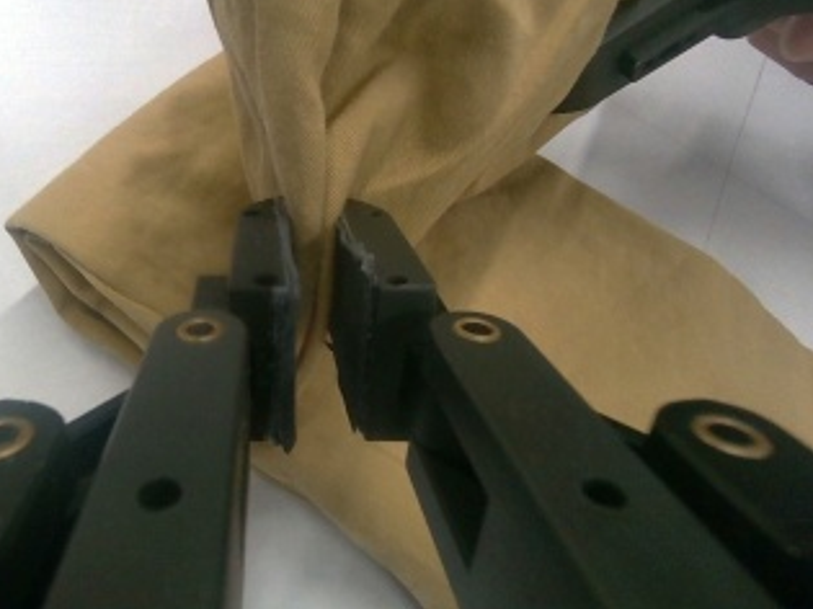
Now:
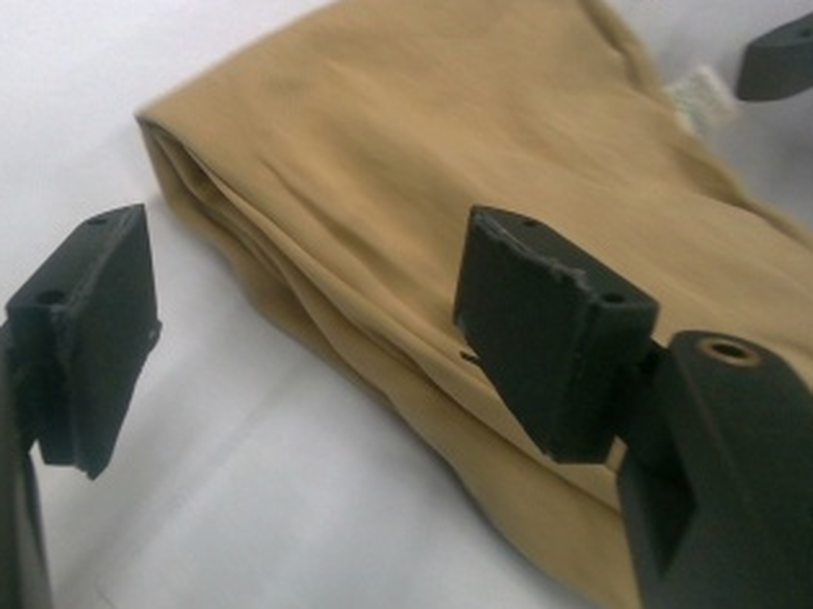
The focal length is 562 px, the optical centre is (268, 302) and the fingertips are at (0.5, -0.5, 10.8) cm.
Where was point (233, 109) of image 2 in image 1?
[102, 198]
